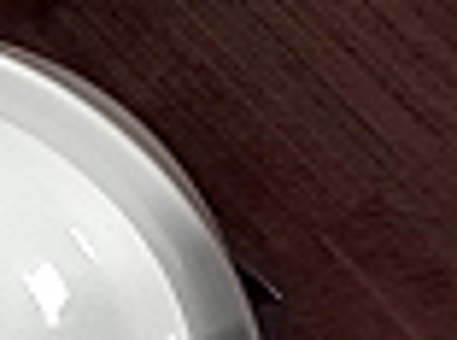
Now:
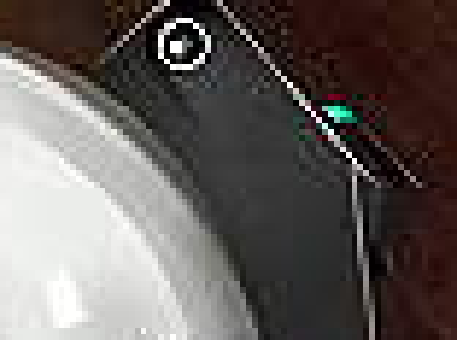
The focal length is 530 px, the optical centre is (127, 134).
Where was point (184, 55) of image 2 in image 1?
hidden
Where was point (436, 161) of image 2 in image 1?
[307, 260]
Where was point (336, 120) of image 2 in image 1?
hidden
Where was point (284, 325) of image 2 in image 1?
out of view
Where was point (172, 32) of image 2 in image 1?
hidden
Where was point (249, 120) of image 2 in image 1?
hidden
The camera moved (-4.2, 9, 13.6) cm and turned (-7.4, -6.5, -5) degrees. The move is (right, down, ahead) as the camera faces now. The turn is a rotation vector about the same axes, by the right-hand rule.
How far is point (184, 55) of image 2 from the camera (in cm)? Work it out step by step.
Match in image 1: hidden, so can't triangulate
Depth ≈ 53.3 cm
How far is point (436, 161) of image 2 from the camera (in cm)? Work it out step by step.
Match in image 1: (307, 260)
Lens distortion: small
Without the rotation = (307, 260) rotated by (7.4, 6.5, 5) degrees = (362, 211)
Parallax in x = 362 − 436 = -74 px
Pixels from centre = 362 − 127 = 235 px
Depth = (focal length × move right − pixels from centre × move ahead) / parallax = (530 × (-4.2) − 235 × 13.6) / (-74) = (-2226 − 3196) / (-74) = -5422 / (-74) = 73.3 cm
